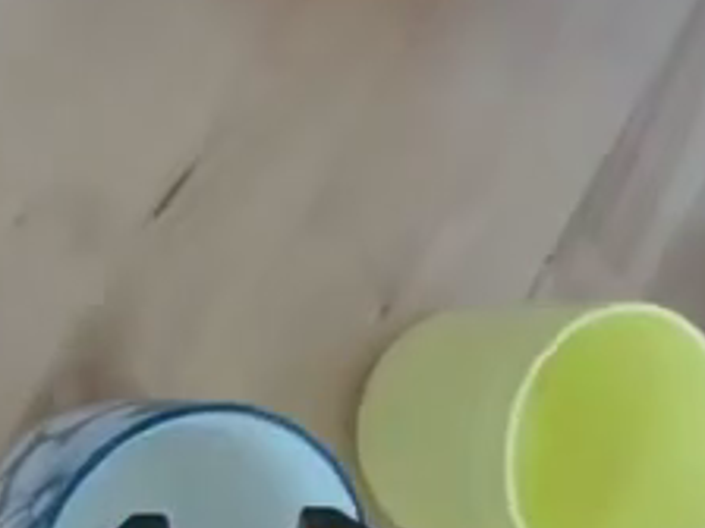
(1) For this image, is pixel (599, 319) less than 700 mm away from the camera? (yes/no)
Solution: Yes.
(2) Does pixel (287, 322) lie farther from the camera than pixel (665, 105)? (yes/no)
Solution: No.
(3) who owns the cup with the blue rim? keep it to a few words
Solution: can't tell from the photo
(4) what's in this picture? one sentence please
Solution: a yellow-green cup lies on its side on a wooden surface beside a white cup with a blue rim and a patterned outside, with dark gripper tips at the bottom edge.
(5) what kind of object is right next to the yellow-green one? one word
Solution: cup
